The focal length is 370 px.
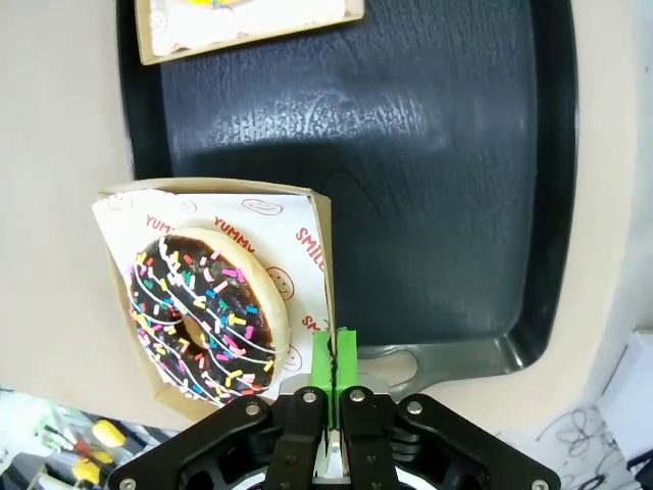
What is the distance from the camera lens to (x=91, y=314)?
29.8 cm

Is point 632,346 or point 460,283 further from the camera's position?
point 632,346

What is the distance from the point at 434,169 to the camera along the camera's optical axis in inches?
8.86

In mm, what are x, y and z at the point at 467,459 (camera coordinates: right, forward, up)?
(33, 76, -50)

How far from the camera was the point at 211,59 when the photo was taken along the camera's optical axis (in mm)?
207

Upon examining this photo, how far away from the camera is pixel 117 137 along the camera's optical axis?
23.4 centimetres

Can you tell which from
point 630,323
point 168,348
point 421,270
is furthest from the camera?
point 630,323

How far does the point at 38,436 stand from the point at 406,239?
2.811 ft

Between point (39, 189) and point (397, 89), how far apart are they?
0.304 m

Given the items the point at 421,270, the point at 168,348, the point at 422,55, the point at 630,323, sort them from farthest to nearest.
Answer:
the point at 630,323 → the point at 421,270 → the point at 422,55 → the point at 168,348

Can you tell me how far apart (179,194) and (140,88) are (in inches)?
5.06

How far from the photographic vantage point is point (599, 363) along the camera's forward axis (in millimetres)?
1325

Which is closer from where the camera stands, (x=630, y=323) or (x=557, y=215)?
(x=557, y=215)

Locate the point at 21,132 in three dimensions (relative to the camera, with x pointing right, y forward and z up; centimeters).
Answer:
(-27.6, 23.5, 10.8)

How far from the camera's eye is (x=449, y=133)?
21.6 cm

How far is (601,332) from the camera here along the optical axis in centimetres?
26.5

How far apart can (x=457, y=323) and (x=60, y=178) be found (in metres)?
0.343

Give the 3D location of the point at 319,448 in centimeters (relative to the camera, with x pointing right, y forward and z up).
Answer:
(-0.3, 8.2, -4.8)

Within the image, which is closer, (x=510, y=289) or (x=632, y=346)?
(x=510, y=289)

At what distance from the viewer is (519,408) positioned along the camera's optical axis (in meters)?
0.301

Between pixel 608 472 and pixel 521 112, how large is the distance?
267.5 centimetres

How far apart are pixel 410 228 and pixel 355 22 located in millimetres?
136

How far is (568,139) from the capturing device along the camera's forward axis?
0.189 m
